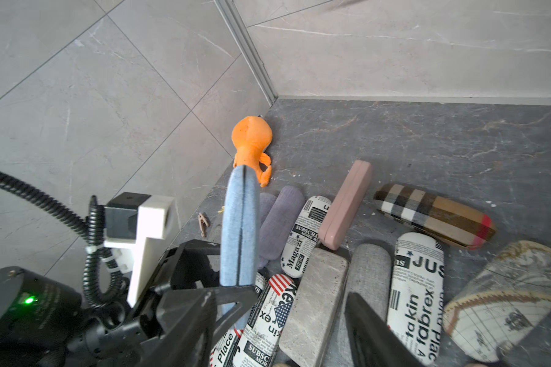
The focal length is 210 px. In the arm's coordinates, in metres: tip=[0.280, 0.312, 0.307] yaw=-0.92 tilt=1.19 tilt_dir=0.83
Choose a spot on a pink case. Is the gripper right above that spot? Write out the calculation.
Pink case: at (337, 220)
Where the gripper would land: (367, 346)
Offset right in the picture: about -0.002 m
Offset up in the picture: about 0.155 m
Picture right, in the arm's axes = (cos(yaw), sin(yaw)) = (cos(-0.92), sin(-0.92)) = (0.606, -0.796)
Picture up, in the arm's axes = (-sin(yaw), cos(yaw)) = (0.796, 0.606)
Move = offset right * picture right + offset up * picture up = -0.002 * (0.606, -0.796) + 0.155 * (0.796, 0.606) = (0.122, 0.096) m
Goal = tip + move = (0.280, 0.312) + (0.122, 0.096) = (0.402, 0.408) m
Length of the move = sqrt(0.122^2 + 0.096^2) = 0.155 m
Lined up (within 0.02 m)? 0.155 >= 0.02, so no
